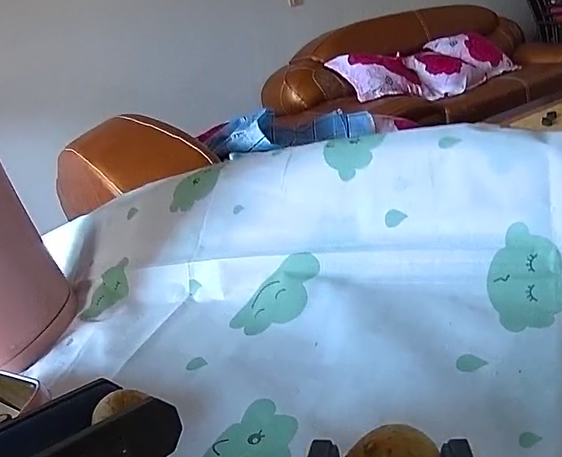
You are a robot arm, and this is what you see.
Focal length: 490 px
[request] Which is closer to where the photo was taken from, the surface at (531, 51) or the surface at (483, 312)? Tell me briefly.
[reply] The surface at (483, 312) is nearer.
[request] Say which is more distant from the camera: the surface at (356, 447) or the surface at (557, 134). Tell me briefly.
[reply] It would be the surface at (557, 134).
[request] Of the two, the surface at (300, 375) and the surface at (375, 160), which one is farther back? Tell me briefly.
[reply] The surface at (375, 160) lies farther out.
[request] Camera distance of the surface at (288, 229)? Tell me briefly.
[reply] I'd estimate 320 mm.
